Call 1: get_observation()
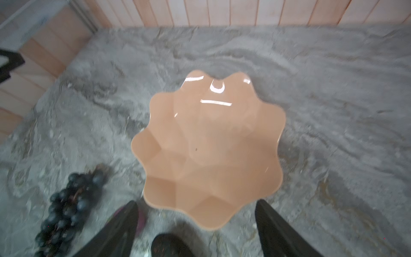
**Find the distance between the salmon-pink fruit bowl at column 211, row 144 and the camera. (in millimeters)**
286 millimeters.

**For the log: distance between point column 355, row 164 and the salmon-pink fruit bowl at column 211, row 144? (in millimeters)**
228 millimeters.

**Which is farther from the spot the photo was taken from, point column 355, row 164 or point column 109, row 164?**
Point column 109, row 164.

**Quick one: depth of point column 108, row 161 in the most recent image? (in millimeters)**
336 millimeters.

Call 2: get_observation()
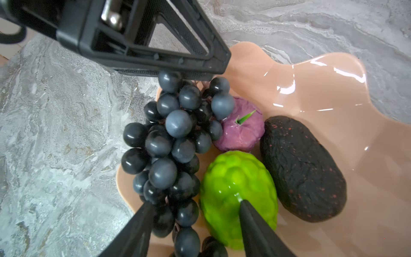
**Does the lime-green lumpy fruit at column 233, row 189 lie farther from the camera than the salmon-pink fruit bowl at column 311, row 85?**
No.

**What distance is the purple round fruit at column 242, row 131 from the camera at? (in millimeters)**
135 millimeters.

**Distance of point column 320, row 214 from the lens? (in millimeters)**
107 millimeters.

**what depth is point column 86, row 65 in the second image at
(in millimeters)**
312 millimeters.

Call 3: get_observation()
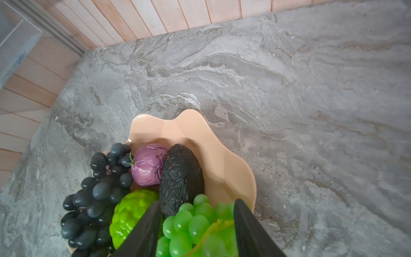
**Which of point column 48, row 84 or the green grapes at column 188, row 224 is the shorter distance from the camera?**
The green grapes at column 188, row 224.

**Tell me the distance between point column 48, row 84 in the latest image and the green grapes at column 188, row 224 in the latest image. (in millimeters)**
804 millimeters.

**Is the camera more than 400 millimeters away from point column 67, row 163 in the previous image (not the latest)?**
No.

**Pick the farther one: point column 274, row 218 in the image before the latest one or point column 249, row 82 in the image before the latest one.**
Point column 249, row 82 in the image before the latest one.

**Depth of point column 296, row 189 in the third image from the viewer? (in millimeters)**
171 millimeters.

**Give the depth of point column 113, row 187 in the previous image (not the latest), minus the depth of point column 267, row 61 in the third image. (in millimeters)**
-49 millimeters.

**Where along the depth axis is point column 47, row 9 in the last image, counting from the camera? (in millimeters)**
517 millimeters.

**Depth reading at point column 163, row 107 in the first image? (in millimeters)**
298 millimeters.

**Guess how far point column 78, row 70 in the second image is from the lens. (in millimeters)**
312 millimeters.

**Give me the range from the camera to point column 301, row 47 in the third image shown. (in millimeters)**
234 millimeters.

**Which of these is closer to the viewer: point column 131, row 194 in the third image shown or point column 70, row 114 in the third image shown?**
Point column 131, row 194 in the third image shown.

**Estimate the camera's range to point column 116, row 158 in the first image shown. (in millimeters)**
333 millimeters.

